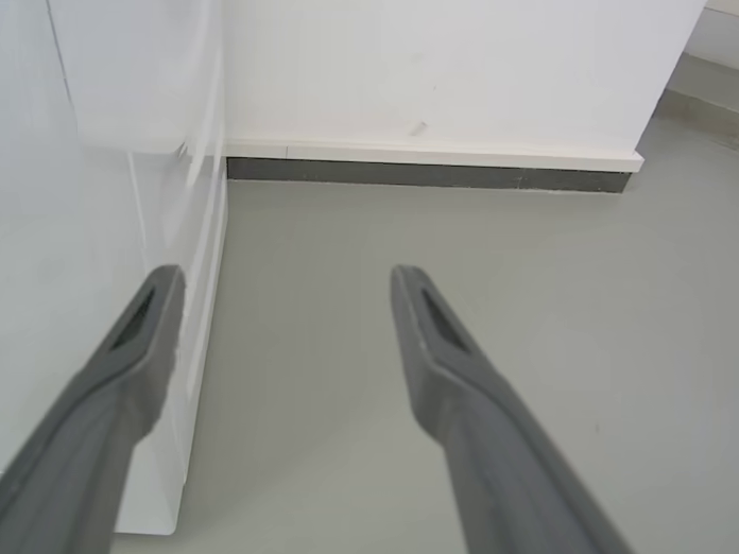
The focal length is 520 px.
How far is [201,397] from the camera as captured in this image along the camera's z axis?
56.2 cm

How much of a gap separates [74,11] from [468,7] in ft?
2.177

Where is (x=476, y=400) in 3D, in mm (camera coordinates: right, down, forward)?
(16, 19, 84)

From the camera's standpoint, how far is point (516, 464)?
0.075 m

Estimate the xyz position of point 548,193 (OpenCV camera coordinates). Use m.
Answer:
(0.297, -0.142, 0.939)

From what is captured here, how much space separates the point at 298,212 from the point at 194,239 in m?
0.367

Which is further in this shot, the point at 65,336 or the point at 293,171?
the point at 293,171

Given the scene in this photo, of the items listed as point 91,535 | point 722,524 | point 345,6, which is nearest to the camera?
point 91,535

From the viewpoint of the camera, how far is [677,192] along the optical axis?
3.248 feet

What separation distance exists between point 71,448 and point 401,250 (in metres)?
0.726

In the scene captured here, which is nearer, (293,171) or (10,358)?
(10,358)

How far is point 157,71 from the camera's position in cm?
28.9

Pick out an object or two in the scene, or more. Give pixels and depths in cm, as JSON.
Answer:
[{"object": "white wall", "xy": [431, 12], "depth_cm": 71.6}]

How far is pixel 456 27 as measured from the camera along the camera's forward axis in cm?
73.5

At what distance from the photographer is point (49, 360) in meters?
0.255

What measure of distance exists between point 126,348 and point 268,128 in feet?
2.523

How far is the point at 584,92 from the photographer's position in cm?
82.5

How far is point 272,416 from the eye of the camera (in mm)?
560
